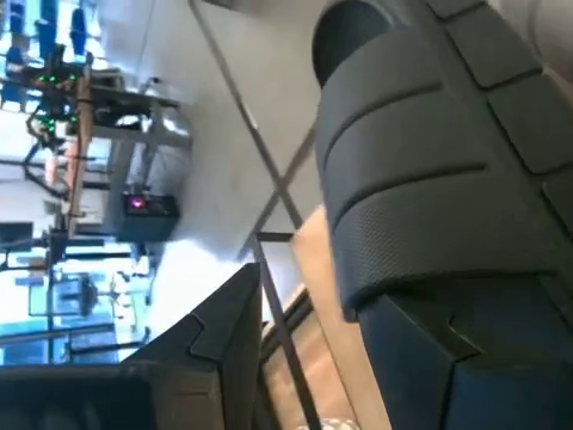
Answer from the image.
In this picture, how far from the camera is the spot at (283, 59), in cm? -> 202.0 cm
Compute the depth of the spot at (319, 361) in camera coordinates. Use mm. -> 483 mm
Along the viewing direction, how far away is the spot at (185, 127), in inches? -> 124.2 in
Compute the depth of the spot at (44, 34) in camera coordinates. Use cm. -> 369.5 cm
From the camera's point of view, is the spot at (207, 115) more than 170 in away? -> no
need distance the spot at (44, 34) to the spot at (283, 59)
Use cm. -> 303.1 cm
